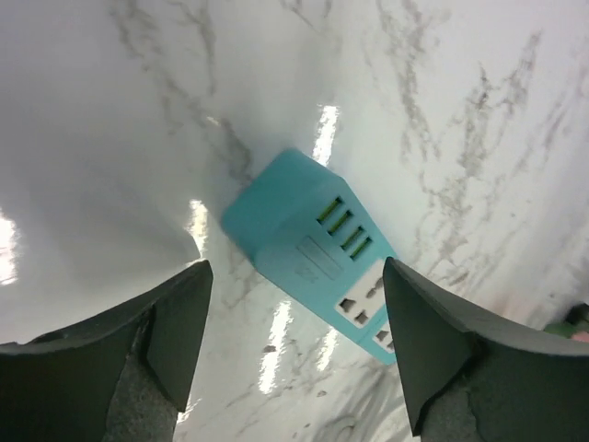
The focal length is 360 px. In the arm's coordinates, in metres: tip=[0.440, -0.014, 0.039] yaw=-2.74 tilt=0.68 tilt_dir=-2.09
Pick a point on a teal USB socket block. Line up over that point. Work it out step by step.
Teal USB socket block: at (299, 223)
Going straight down, the gripper lands at: (295, 267)
Gap right in the picture ≈ 0.000 m
Gap up in the picture ≈ 0.022 m
Picture right, in the arm's axes = (cos(yaw), sin(yaw)) = (cos(-2.74), sin(-2.74)) = (-0.920, -0.391)
Picture up, in the arm's axes = (-sin(yaw), cos(yaw)) = (0.391, -0.920)
Move = gap right · picture right + gap up · picture up = 0.000 · (-0.920, -0.391) + 0.022 · (0.391, -0.920) = (0.009, -0.020) m
Target = tip + move = (0.440, -0.014) + (0.009, -0.020) = (0.449, -0.034) m
Length of the move = √(0.009² + (-0.020)²) = 0.022 m
Lined up before the move (within 0.02 m)? 0.022 ≥ 0.02, so no
